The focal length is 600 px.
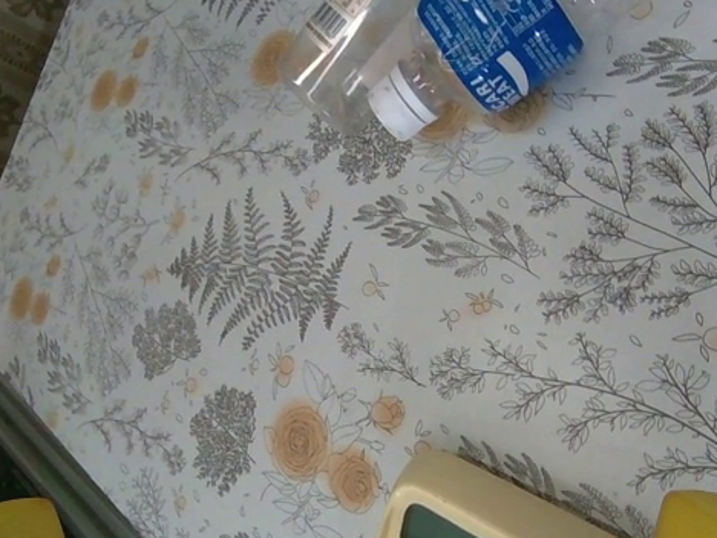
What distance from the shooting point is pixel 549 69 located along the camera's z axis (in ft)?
0.838

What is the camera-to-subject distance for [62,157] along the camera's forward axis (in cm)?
55.6

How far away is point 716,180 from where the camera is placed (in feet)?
0.763

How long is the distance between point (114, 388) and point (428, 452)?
10.49 inches

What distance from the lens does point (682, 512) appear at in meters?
0.086

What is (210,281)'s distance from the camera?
1.285 feet

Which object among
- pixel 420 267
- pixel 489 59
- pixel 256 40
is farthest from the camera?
pixel 256 40

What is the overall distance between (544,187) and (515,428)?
0.354ft

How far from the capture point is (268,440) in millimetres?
330

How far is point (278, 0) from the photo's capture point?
420mm

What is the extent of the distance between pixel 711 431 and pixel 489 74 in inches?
6.34

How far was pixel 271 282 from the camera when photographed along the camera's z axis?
0.358 m

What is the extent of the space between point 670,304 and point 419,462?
0.393 ft

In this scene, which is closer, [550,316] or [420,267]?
[550,316]

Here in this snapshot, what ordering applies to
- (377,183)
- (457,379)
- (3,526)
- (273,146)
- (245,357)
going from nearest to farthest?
(3,526) < (457,379) < (377,183) < (245,357) < (273,146)

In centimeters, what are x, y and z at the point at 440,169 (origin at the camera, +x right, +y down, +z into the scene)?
(4.2, -5.0, 30.8)

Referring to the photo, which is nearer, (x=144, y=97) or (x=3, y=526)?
(x=3, y=526)

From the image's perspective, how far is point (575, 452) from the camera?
23.7 cm

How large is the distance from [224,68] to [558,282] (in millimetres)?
298

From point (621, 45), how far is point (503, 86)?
2.44 inches

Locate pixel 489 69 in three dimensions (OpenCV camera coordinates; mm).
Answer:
(54, -81, 249)

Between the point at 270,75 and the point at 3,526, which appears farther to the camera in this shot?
the point at 270,75

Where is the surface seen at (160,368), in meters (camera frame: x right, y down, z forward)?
(-0.134, 0.067, 0.400)
